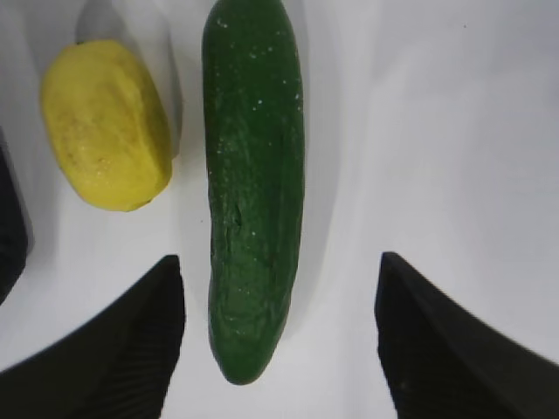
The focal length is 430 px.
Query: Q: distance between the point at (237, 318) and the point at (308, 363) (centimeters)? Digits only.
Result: 7.2
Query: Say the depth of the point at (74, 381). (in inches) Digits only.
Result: 2.6
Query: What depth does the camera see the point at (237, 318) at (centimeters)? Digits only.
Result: 18.6
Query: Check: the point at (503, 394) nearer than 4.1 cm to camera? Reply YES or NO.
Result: NO.
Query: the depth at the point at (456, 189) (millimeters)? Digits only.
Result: 202
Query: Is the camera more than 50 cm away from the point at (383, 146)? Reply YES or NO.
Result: NO.
